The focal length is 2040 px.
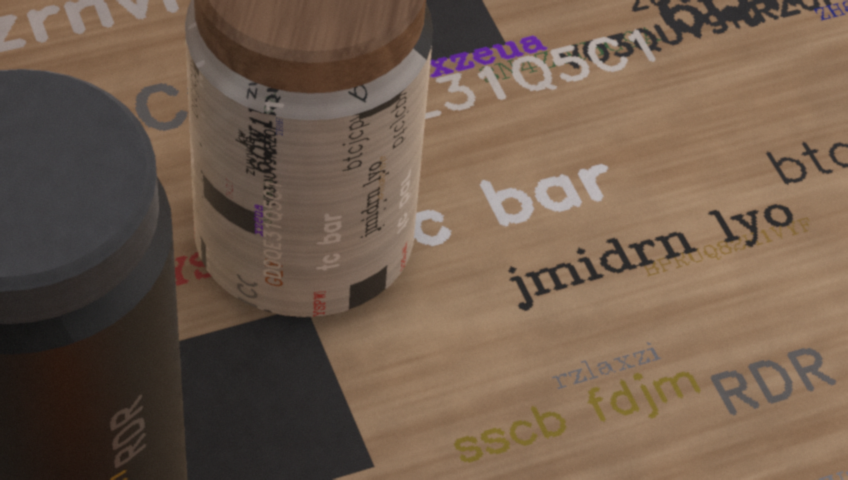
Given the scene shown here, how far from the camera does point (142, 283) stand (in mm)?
422

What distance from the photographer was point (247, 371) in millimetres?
563

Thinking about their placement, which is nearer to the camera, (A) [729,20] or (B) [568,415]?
(B) [568,415]

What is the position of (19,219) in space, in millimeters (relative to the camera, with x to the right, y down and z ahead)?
(-81, -4, 407)

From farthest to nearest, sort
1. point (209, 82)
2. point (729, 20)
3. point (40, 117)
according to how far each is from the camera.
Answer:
1. point (729, 20)
2. point (209, 82)
3. point (40, 117)

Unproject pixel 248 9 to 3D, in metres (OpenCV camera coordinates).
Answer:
(-0.043, -0.056, 0.497)

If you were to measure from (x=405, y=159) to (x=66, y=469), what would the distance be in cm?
13.5

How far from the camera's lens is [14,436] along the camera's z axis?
435 mm

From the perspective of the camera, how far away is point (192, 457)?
1.788 feet

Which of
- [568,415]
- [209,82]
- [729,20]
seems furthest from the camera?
[729,20]

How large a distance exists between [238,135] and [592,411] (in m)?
0.128

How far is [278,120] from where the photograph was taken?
1.652 ft

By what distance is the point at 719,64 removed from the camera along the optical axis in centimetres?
64.5

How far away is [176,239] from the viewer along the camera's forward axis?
0.589 metres

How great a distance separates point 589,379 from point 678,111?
106 millimetres

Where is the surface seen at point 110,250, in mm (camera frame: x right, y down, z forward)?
(-62, 2, 405)

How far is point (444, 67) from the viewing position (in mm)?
637

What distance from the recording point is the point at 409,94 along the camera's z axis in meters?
0.515

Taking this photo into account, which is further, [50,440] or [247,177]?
[247,177]

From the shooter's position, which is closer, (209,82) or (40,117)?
(40,117)

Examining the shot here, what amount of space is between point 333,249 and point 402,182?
0.026m

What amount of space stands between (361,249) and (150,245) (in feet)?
0.431

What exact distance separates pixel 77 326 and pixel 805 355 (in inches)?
9.56
